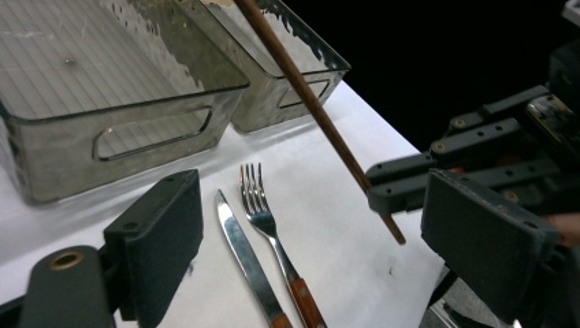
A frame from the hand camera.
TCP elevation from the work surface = 0.13 m
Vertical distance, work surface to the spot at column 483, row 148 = 0.15 m
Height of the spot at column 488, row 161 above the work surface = 0.15 m
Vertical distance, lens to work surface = 0.20 m
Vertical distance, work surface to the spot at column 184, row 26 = 0.07 m
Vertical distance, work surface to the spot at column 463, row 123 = 0.15 m
